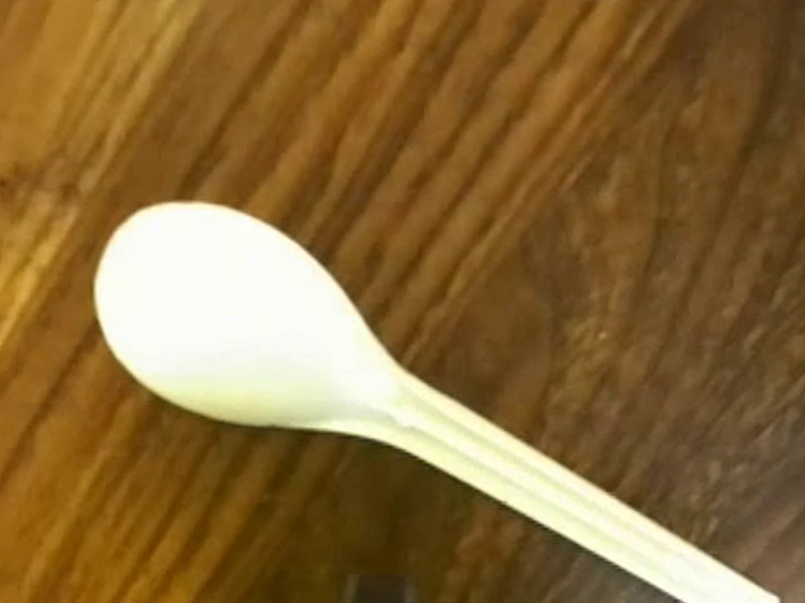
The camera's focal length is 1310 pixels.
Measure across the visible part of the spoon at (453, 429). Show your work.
Actual size: about 13.9 cm
Endpoints: (104, 255), (738, 572)
Apparent size = sqrt((738 - 104)^2 + (572 - 255)^2) = 709 px
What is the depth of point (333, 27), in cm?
20.7
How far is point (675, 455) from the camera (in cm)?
25.9
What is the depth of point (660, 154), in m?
0.23
